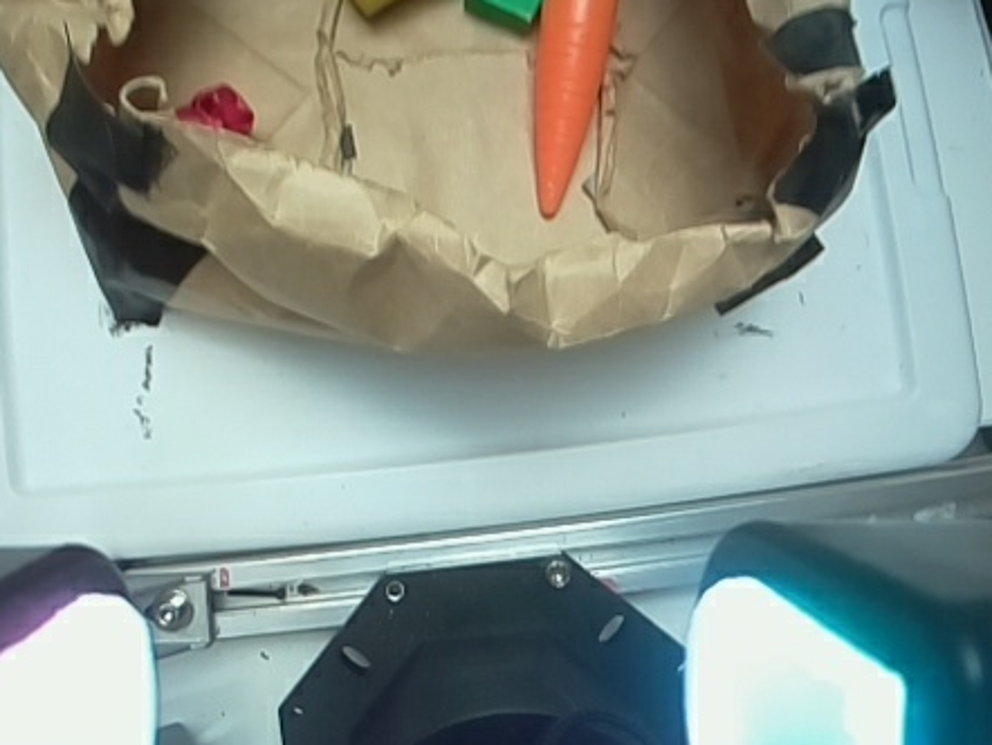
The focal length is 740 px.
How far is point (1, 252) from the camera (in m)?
0.280
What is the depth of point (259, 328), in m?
0.274
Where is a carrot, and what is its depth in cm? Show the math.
Location: (571, 72)
Edges: (540, 44), (609, 50)
Size in pixels = sqrt((609 - 540)^2 + (50 - 44)^2) = 69 px
True size ≈ 2.5 cm
Depth = focal length * true size / size in pixels = 740 * 2.5 / 69 = 26.8 cm
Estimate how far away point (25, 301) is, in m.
0.278
